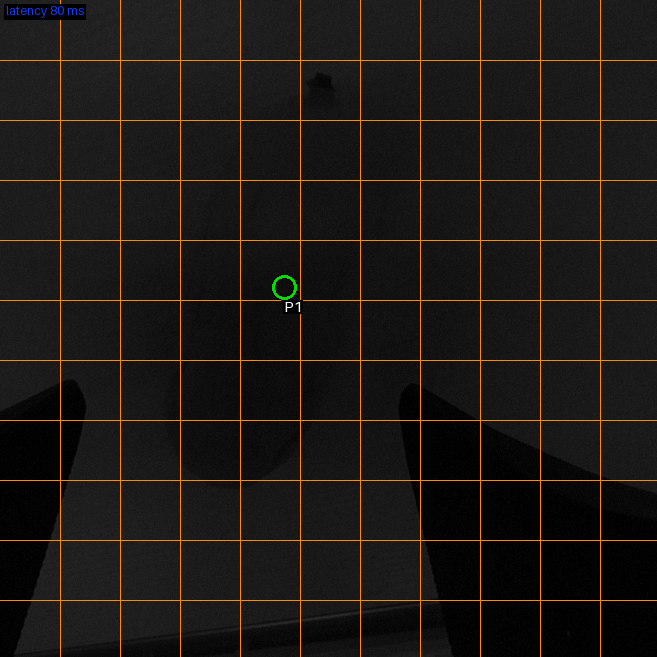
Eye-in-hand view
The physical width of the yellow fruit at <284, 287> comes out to 44 mm.
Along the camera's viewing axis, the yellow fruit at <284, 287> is 124 mm out.
